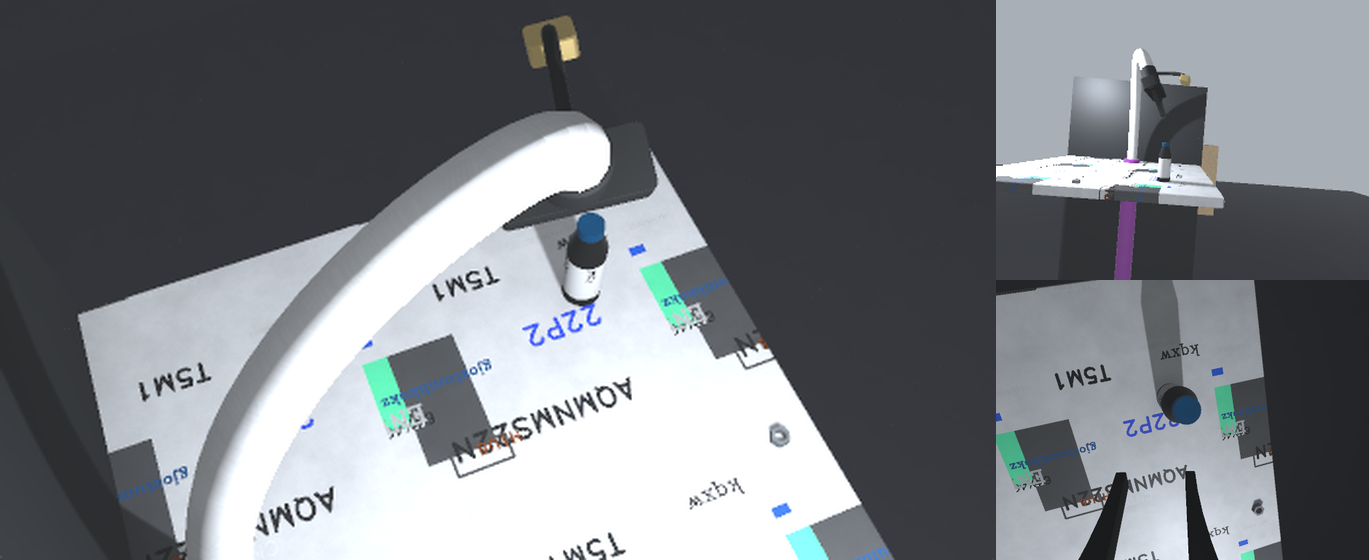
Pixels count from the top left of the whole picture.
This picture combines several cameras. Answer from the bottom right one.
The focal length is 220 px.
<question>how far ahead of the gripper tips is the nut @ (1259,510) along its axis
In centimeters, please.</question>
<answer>14.6 cm</answer>
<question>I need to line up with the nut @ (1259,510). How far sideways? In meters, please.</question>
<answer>0.171 m to the right</answer>
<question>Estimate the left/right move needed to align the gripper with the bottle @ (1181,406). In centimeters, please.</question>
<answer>1.8 cm to the right</answer>
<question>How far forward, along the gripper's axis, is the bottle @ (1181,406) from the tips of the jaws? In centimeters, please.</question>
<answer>10.0 cm</answer>
